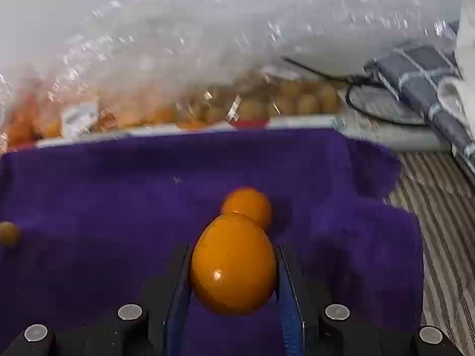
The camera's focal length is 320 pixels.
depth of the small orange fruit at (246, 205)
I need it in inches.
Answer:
The small orange fruit at (246, 205) has a depth from the camera of 7.3 in.
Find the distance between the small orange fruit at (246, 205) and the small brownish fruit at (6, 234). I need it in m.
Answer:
From the small orange fruit at (246, 205) to the small brownish fruit at (6, 234) it is 0.199 m.
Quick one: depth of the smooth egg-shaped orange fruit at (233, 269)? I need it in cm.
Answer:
The estimated depth of the smooth egg-shaped orange fruit at (233, 269) from the camera is 9.9 cm.
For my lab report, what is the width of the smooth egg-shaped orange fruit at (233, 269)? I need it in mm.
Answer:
To fit around the smooth egg-shaped orange fruit at (233, 269), the fingers should spread 29 mm.
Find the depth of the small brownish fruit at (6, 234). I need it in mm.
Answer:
The estimated depth of the small brownish fruit at (6, 234) from the camera is 207 mm.
